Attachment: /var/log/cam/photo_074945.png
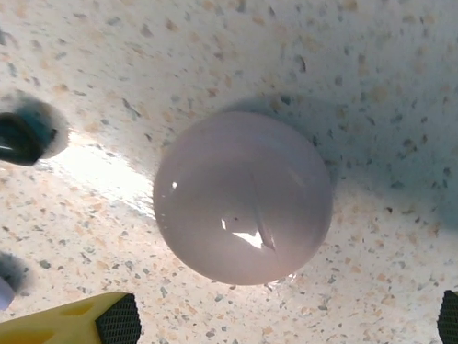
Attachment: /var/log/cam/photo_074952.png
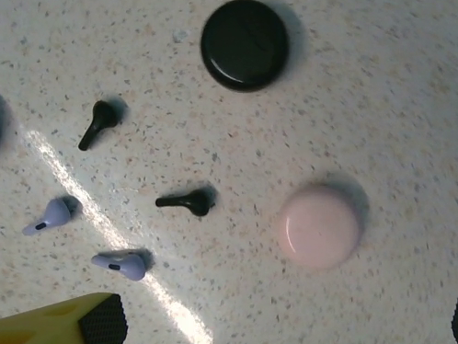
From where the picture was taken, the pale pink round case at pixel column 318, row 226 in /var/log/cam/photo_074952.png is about 20.2 cm away.
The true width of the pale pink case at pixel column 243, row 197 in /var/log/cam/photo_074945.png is 5.1 cm.
